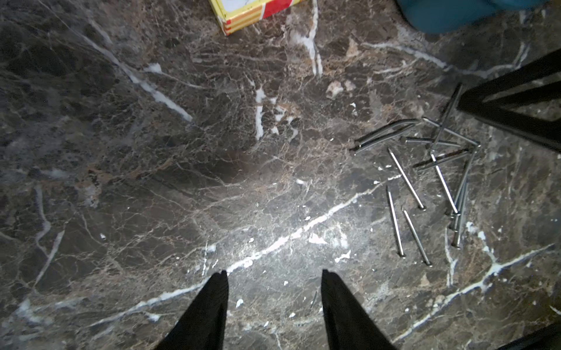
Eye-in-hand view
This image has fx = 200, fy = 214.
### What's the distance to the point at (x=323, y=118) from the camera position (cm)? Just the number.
17.5

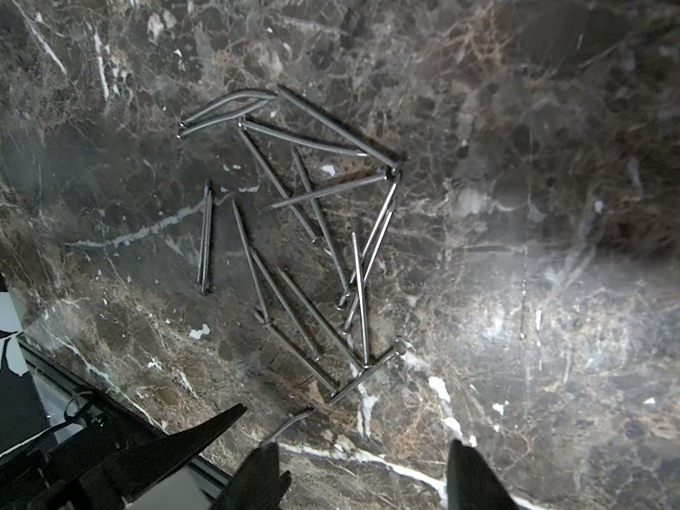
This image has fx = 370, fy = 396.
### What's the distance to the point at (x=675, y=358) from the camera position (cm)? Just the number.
11.9

